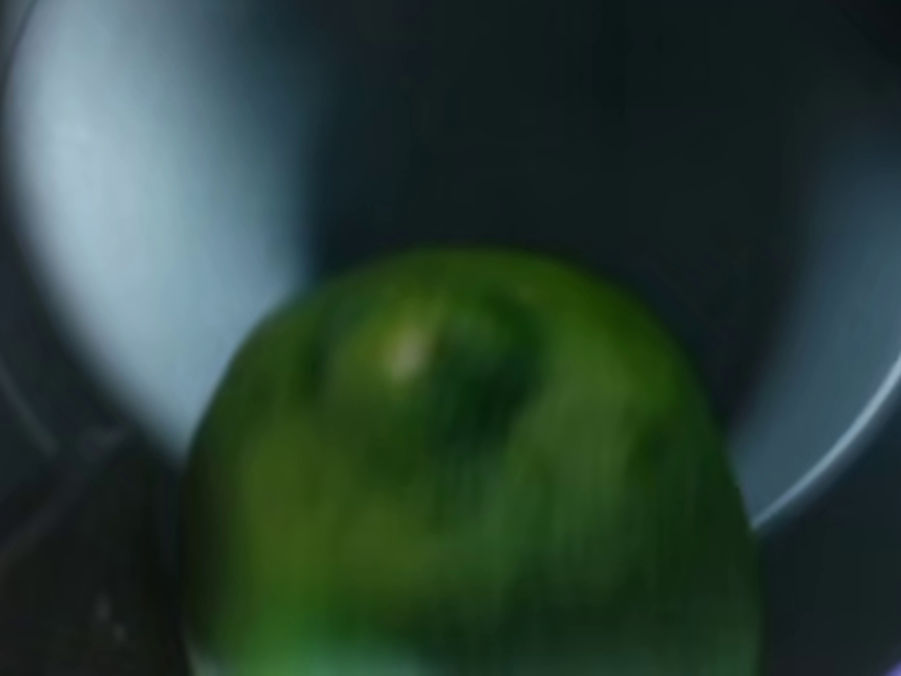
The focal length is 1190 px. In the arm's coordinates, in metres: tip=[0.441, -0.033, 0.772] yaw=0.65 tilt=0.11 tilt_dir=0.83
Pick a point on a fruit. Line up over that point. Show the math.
Fruit: pixel (470, 479)
Where the gripper would land: (561, 501)
Offset right in the image: about -0.010 m
Offset up in the image: about 0.012 m
Image right, in the arm's axes = (cos(yaw), sin(yaw)) = (cos(0.65), sin(0.65)) = (0.796, 0.605)
Image up, in the arm's axes = (-sin(yaw), cos(yaw)) = (-0.605, 0.796)
Move = offset right * image right + offset up * image up = -0.010 * (0.796, 0.605) + 0.012 * (-0.605, 0.796) = (-0.015, 0.004) m
Goal = tip + move = (0.441, -0.033) + (-0.015, 0.004) = (0.426, -0.029) m
Length of the move = sqrt((-0.015)^2 + 0.004^2) = 0.016 m
Lined up before moving (within 0.02 m)? 0.016 < 0.02, so yes
